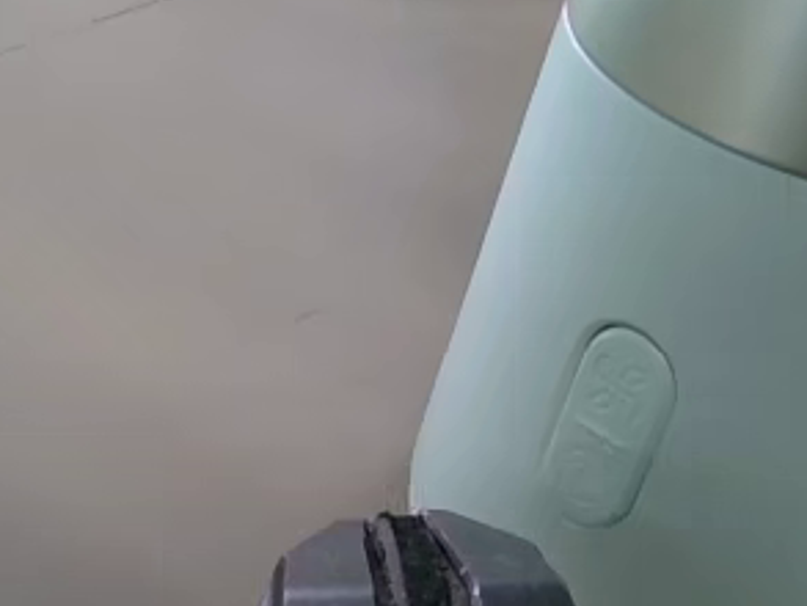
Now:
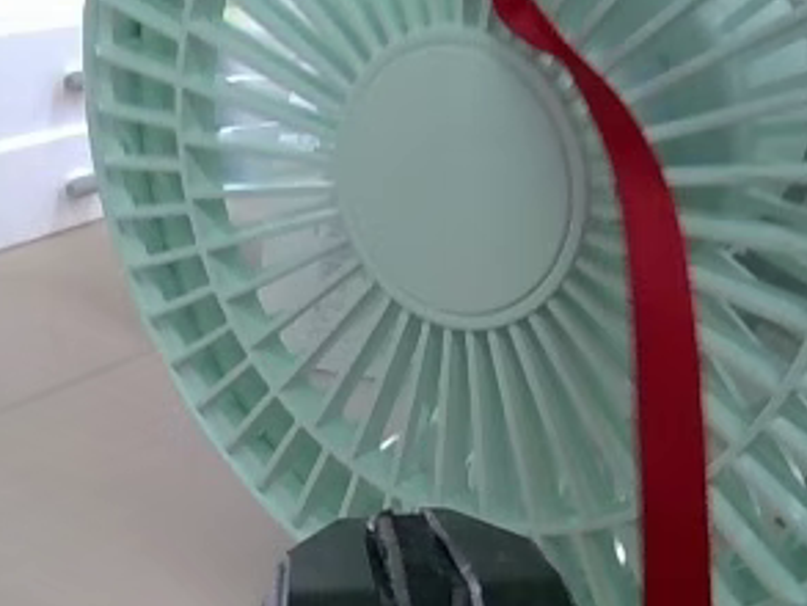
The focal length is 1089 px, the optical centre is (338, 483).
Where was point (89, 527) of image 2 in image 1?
[151, 178]
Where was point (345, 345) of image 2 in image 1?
out of view
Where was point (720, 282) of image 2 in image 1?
out of view
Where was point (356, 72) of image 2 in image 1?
out of view
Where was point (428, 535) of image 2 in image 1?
on the gripper
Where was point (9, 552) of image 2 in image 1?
[29, 208]
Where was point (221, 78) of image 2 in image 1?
out of view
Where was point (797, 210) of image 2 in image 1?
out of view
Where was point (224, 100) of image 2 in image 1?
out of view
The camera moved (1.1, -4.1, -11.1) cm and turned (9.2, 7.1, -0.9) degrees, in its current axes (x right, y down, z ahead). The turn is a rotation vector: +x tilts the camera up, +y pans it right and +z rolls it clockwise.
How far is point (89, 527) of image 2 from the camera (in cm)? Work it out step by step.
In image 1: (151, 178)
Lens distortion: small
With the camera's turn undone = (151, 178) rotated by (-9.2, -7.1, 0.9) degrees = (20, 350)
Shift in y = 350 - 527 = -177 px
Pixels from centre = 350 - 483 = -133 px
Depth = (focal length * move down - pixels from centre * move ahead) / shift = (1089 * (-4.1) - (-133) * (-11.1)) / (-177) = (-4464.9 - 1476.3) / (-177) = -5941.2 / (-177) = 33.6 cm
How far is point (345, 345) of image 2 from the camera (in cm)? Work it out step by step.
In image 1: out of view, so can't triangulate
Depth ~ 18.1 cm
